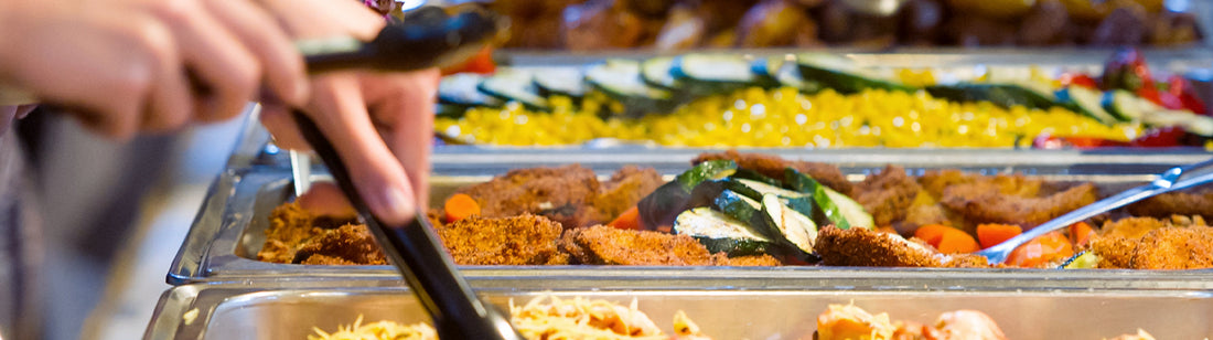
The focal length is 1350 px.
range to the breaded chicken strip near (883, 251): 25.6 in
point (365, 290) depth (from camera): 24.5 in
the breaded chicken strip near (883, 251) → point (437, 38) length: 12.3 in
point (46, 9) ↔ point (365, 290) distance: 9.9 in
range to point (624, 282): 24.9 in
sensor-to-point (46, 9) distance: 15.7 in
